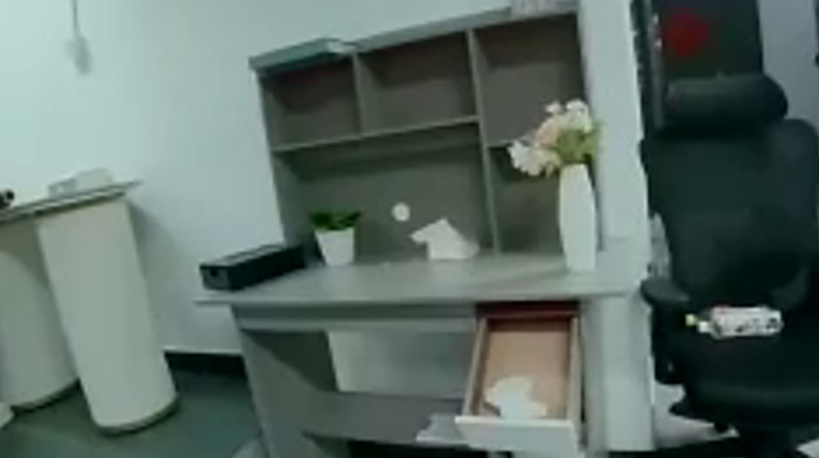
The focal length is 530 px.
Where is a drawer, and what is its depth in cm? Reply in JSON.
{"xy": [519, 344], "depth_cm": 103.5}
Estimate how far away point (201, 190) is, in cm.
163.4
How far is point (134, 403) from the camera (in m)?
1.44
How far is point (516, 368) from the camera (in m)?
1.00
